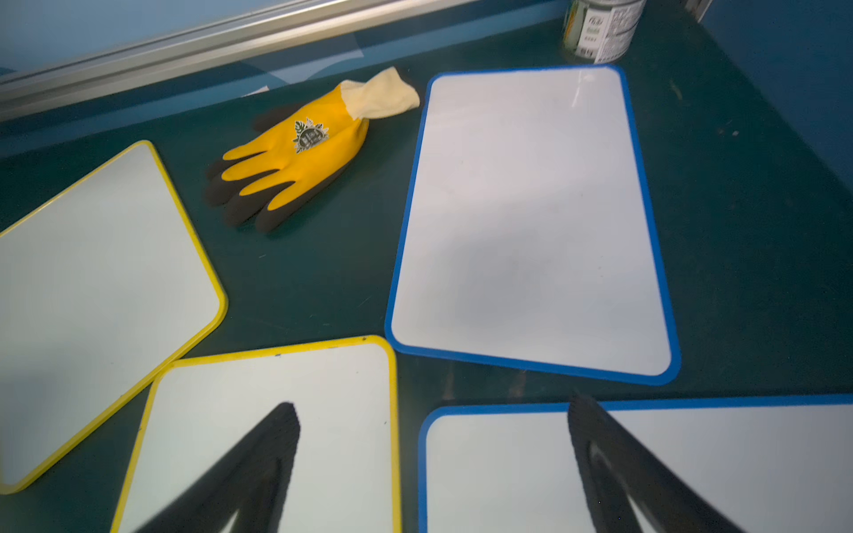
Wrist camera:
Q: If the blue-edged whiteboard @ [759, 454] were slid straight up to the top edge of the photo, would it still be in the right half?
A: Yes.
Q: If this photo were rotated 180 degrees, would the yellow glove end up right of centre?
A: Yes.
